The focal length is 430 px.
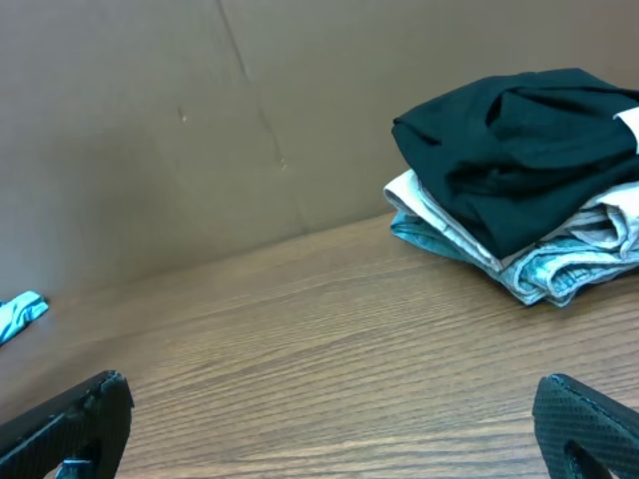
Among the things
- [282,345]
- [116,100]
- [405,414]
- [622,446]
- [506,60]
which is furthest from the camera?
[116,100]

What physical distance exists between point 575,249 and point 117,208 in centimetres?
59.9

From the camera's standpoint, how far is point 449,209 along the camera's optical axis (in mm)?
365

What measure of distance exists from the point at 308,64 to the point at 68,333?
1.648ft

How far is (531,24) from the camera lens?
0.499m

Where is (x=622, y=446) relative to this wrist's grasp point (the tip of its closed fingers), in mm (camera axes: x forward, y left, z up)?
(-28, -45, 2)

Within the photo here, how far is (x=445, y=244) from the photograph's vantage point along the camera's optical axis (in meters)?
0.469

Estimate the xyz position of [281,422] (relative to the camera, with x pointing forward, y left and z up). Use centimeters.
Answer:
(34.4, 3.0, -14.6)

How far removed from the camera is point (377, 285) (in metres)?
0.475

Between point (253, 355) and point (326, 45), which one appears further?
point (326, 45)

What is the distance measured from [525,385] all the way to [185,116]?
0.501 meters

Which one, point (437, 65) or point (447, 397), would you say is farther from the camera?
point (437, 65)

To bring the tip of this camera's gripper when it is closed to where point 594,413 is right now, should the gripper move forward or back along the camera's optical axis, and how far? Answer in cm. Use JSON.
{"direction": "back", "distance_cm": 2.1}

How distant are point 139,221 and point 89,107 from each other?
0.175 metres

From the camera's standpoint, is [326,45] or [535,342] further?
[326,45]

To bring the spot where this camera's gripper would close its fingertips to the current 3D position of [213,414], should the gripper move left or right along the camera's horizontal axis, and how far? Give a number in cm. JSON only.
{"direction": "left", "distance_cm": 9.4}

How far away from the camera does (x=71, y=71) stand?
1.805 ft

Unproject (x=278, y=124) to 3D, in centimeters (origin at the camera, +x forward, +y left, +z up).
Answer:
(57.5, 5.3, 15.3)

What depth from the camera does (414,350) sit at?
14.39 inches

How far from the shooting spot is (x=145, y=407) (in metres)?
0.419

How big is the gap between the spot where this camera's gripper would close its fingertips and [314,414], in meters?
0.267

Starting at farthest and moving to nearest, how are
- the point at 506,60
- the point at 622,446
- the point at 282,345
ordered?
the point at 506,60 → the point at 282,345 → the point at 622,446

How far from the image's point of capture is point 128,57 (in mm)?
538

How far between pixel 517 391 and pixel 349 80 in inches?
15.98

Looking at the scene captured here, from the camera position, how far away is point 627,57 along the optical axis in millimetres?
514

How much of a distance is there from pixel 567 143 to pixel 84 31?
0.545m

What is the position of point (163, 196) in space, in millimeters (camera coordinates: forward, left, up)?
(640, 229, 63)
